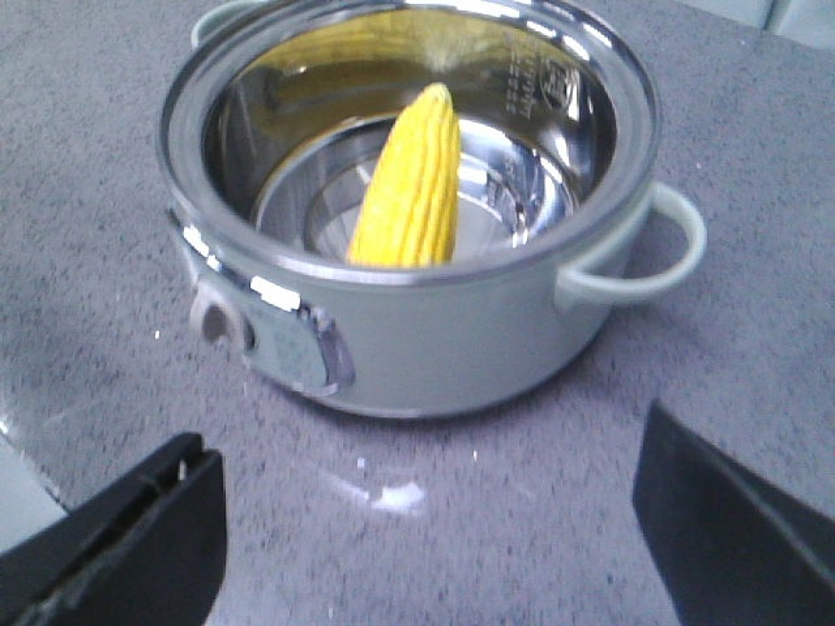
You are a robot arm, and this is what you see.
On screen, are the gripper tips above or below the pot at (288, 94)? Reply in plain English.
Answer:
The gripper tips appear below the pot at (288, 94) in the photo.
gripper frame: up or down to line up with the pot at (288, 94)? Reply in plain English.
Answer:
In gripper coordinates, the vertical direction toward the pot at (288, 94) is up.
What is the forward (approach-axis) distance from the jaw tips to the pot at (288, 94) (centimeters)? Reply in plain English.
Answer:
Along the tool axis, the pot at (288, 94) sits beyond the tool tip by 30.1 centimeters.
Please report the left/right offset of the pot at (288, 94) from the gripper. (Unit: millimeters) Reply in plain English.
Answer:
Centering the tool tip on the pot at (288, 94) calls for a sideways translation of 79 millimeters to the left.
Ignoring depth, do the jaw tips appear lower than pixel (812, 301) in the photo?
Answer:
Yes.
